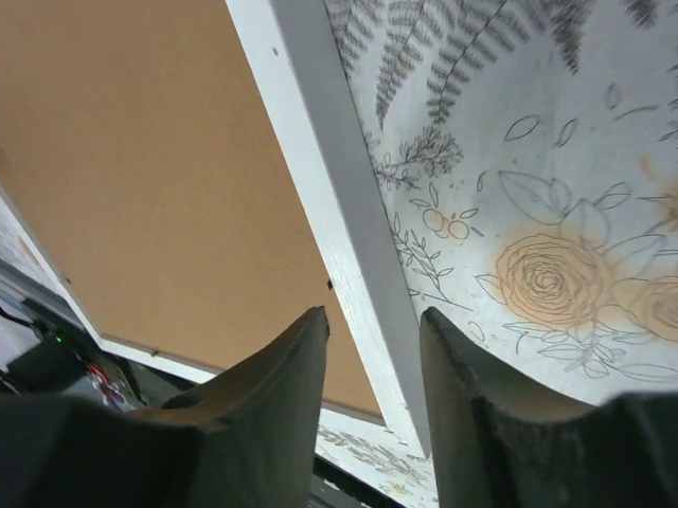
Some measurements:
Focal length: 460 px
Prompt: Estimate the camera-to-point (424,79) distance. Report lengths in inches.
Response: 5.8

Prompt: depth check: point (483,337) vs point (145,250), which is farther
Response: point (145,250)

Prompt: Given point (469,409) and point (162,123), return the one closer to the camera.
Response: point (469,409)

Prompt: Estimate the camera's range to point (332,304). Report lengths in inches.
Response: 8.3

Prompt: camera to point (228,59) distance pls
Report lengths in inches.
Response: 6.7

